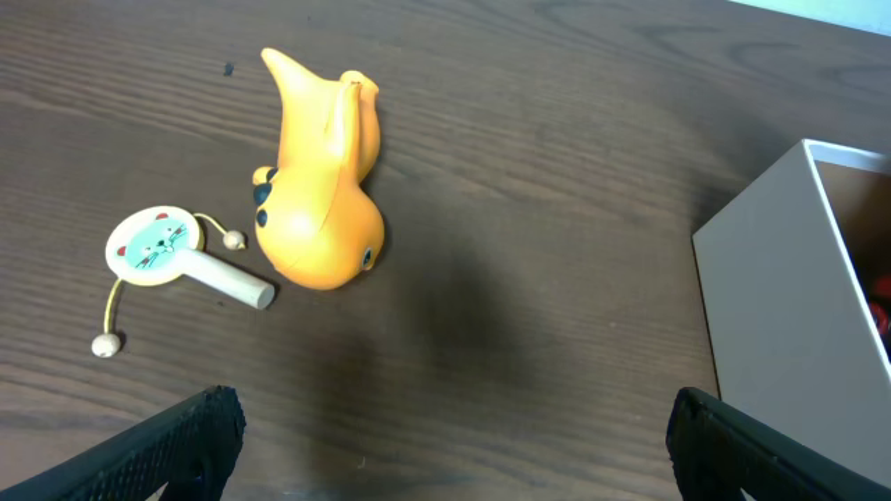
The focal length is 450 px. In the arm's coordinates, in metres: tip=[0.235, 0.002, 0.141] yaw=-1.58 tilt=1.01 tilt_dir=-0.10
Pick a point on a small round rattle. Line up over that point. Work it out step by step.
Small round rattle: pixel (156, 242)
Where the gripper would land: (399, 475)
Error right in the picture ~ -0.149 m
Error up in the picture ~ 0.117 m
Picture right, in the arm's axes = (cos(yaw), sin(yaw)) = (cos(-1.58), sin(-1.58)) = (-0.009, -1.000)
Picture up, in the arm's axes = (-sin(yaw), cos(yaw)) = (1.000, -0.009)
Move = error right * picture right + error up * picture up = -0.149 * (-0.009, -1.000) + 0.117 * (1.000, -0.009) = (0.118, 0.148) m
New position = tip + move = (0.235, 0.002) + (0.118, 0.148) = (0.353, 0.150) m
Distance to move = sqrt(0.118**2 + 0.148**2) = 0.189 m
Lined up to begin with (within 0.02 m)? 0.189 >= 0.02, so no
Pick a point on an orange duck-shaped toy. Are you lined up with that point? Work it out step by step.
Orange duck-shaped toy: pixel (320, 221)
Where the gripper would land: (399, 475)
Error right in the picture ~ -0.049 m
Error up in the picture ~ 0.106 m
Picture right, in the arm's axes = (cos(yaw), sin(yaw)) = (cos(-1.58), sin(-1.58)) = (-0.009, -1.000)
Picture up, in the arm's axes = (-sin(yaw), cos(yaw)) = (1.000, -0.009)
Move = error right * picture right + error up * picture up = -0.049 * (-0.009, -1.000) + 0.106 * (1.000, -0.009) = (0.106, 0.048) m
New position = tip + move = (0.235, 0.002) + (0.106, 0.048) = (0.341, 0.050) m
Distance to move = sqrt(0.106**2 + 0.048**2) = 0.116 m
Lined up (within 0.02 m)? 0.116 >= 0.02, so no
